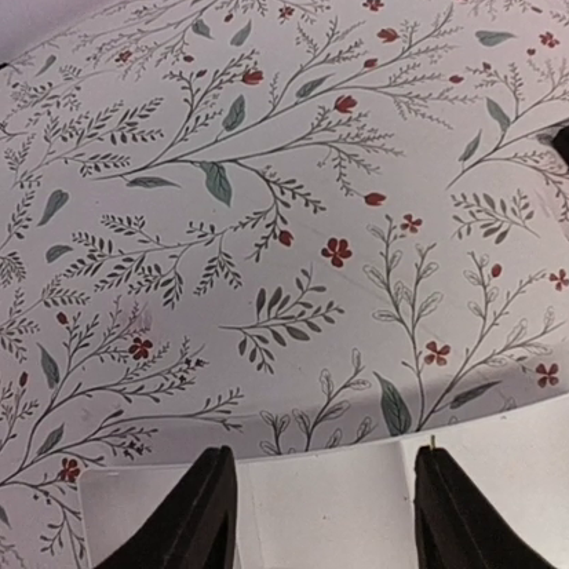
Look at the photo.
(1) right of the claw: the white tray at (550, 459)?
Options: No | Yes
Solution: Yes
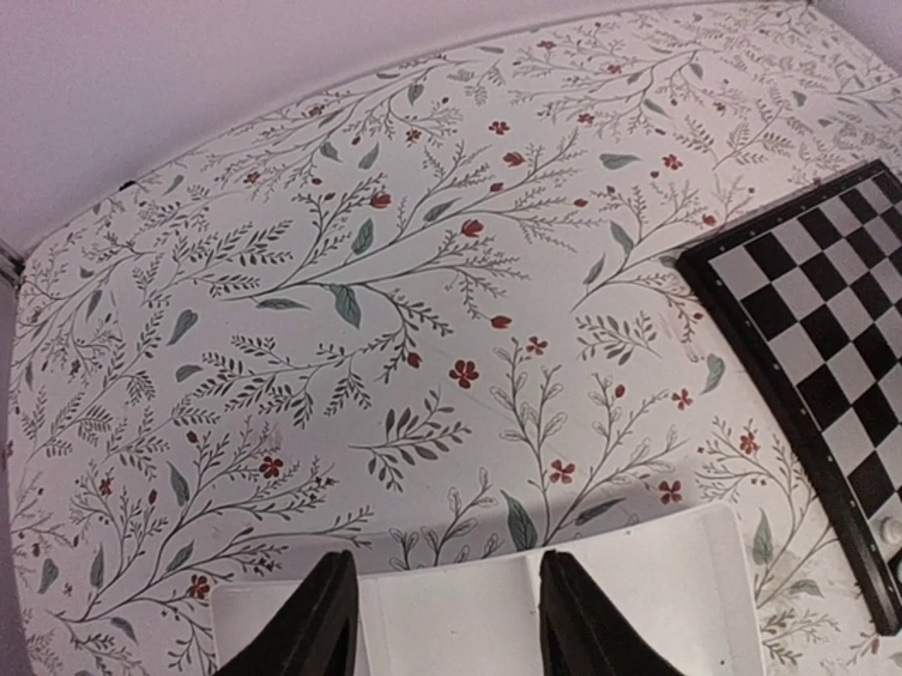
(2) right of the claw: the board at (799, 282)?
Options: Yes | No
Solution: Yes
